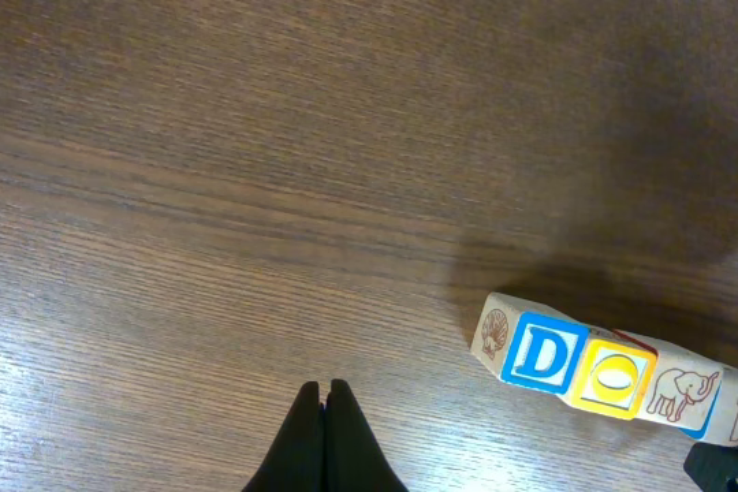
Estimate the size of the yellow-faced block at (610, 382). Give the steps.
Real size ~ 3.0 cm
Edge pixels: (600, 413), (624, 343)
Apparent size = sqrt((624 - 600)**2 + (413 - 343)**2) = 74 px
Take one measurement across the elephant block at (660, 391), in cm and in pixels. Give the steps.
Real size ~ 3.2 cm
Edge pixels: (652, 420), (673, 345)
Apparent size = sqrt((673 - 652)**2 + (420 - 345)**2) = 78 px
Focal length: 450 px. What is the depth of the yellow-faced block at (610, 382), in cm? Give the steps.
Depth = focal length * real size / apparent size = 450 * 3.0 / 74 = 18.2 cm
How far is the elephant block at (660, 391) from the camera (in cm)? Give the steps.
Depth = focal length * real size / apparent size = 450 * 3.2 / 78 = 18.5 cm
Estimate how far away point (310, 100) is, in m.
0.183
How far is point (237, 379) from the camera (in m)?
0.198
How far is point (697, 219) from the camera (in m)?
0.202
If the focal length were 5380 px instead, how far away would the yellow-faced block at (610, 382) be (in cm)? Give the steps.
Depth = focal length * real size / apparent size = 5380 * 3.0 / 74 = 218.1 cm
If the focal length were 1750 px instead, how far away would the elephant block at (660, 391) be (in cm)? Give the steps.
Depth = focal length * real size / apparent size = 1750 * 3.2 / 78 = 71.8 cm
